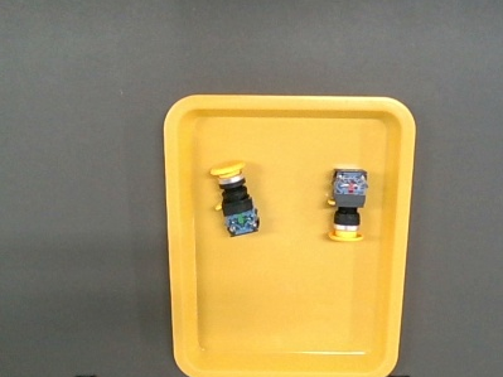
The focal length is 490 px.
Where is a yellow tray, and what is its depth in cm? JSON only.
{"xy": [283, 301], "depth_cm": 58.9}
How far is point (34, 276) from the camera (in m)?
0.59
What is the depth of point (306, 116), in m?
0.54
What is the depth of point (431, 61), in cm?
52.0
